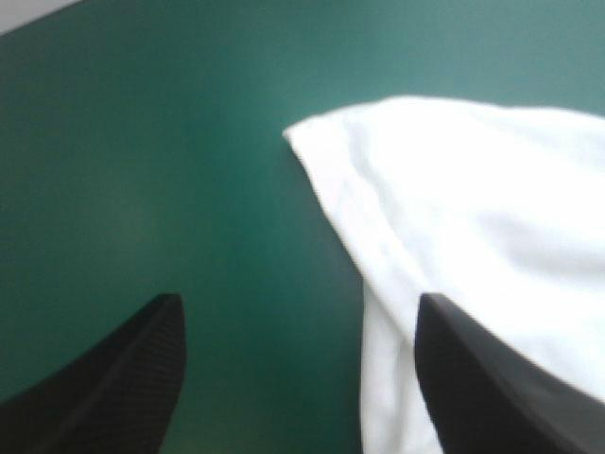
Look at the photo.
[request] Not the pixel distance, the real one: how far is point (515, 278) from point (553, 249)?
(1) 0.020 m (2) 0.037 m
[reply] 1
[request] Measure how far point (317, 127) and point (227, 14) are from each other.
(1) 0.095 m (2) 0.051 m
[reply] 1
[request] Is the camera closer to point (227, 14) than to point (515, 278)?
(1) No (2) Yes
[reply] 1
[request] Figure out the depth difference between point (317, 127) and the closer point (572, 406)
(1) 0.170 m (2) 0.353 m
[reply] 1
[request] Work out how far point (553, 249) is from the camera's viewpoint.
(1) 0.094 m (2) 0.044 m (3) 0.021 m (4) 0.199 m
[reply] 4
[request] Point (253, 300): more than 0.17 m from the lens or not?
(1) No (2) Yes
[reply] 2
